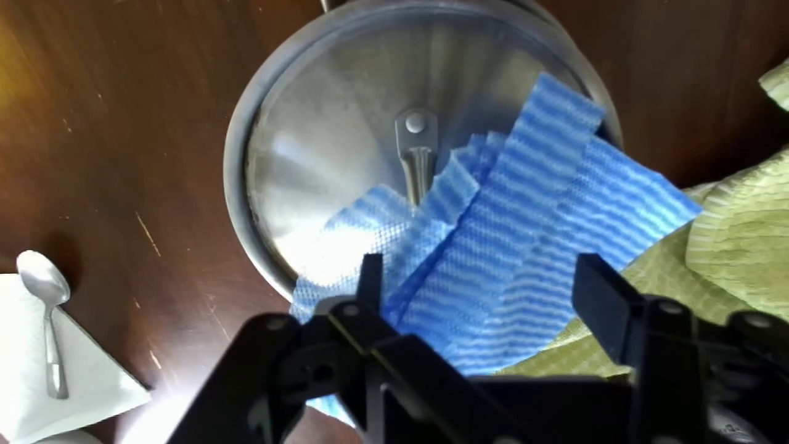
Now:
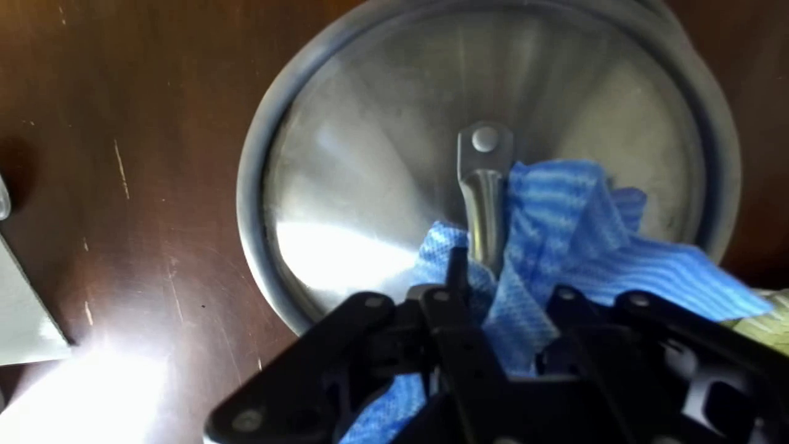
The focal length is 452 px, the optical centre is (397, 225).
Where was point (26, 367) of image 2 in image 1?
[118, 418]
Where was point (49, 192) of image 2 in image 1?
[95, 268]
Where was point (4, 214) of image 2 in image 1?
[65, 297]
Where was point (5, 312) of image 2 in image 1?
[88, 377]
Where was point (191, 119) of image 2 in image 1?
[191, 177]
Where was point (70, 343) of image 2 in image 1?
[147, 388]
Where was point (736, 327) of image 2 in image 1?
[690, 221]
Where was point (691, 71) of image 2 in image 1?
[552, 41]
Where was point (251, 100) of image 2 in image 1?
hidden
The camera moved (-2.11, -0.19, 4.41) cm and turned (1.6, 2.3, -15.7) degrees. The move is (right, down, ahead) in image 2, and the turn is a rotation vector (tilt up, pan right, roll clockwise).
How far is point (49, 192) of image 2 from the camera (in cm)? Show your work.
Match in image 1: (95, 268)
Lens distortion: small
With the camera's turn undone = (95, 268) rotated by (-1.6, -2.3, 15.7) degrees = (66, 194)
Disparity in x = 66 - 49 = 17 px
Pixels from centre = 66 - 397 = -331 px
Depth = (focal length * move right - pixels from centre * move ahead) / disparity = (452 * (-2.11) - (-331) * 4.41) / 17 = (-953.72 - (-1459.71)) / 17 = 505.99 / 17 = 29.8 cm
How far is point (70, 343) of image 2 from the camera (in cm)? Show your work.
Match in image 1: (147, 388)
Lens distortion: small
With the camera's turn undone = (147, 388) rotated by (-1.6, -2.3, 15.7) degrees = (83, 327)
Disparity in y = 327 - 343 = -16 px
Pixels from centre = 327 - 225 = 102 px
Depth = (focal length * move down - pixels from centre * move ahead) / disparity = (452 * (-0.19) - 102 * 4.41) / (-16) = (-85.88 - 449.82) / (-16) = -535.7 / (-16) = 33.5 cm
